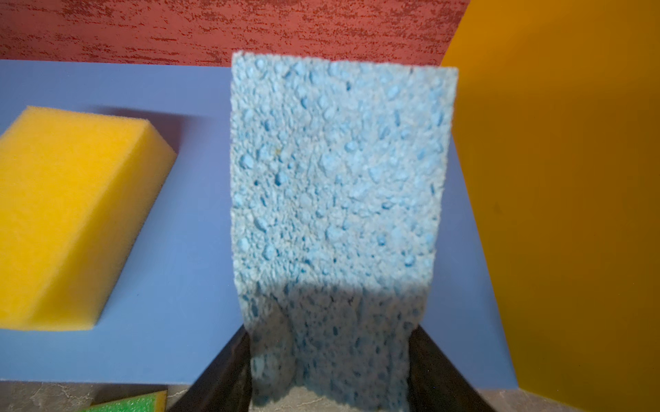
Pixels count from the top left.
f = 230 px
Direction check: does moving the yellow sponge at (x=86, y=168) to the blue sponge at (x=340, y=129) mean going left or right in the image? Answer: Right
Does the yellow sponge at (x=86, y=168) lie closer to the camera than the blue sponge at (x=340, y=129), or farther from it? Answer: Farther
